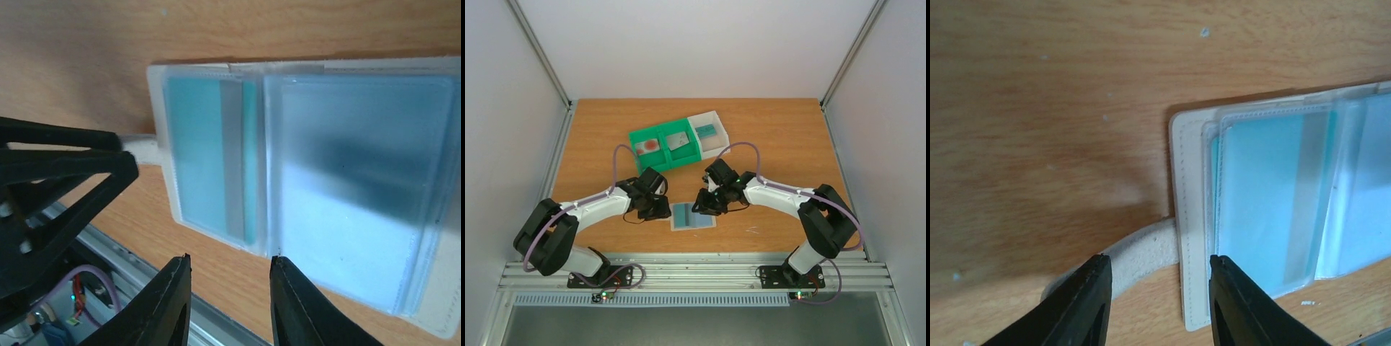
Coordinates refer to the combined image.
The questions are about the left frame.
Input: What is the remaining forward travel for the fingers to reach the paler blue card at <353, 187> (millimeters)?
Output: 24
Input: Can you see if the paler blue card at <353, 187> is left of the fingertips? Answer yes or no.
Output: no
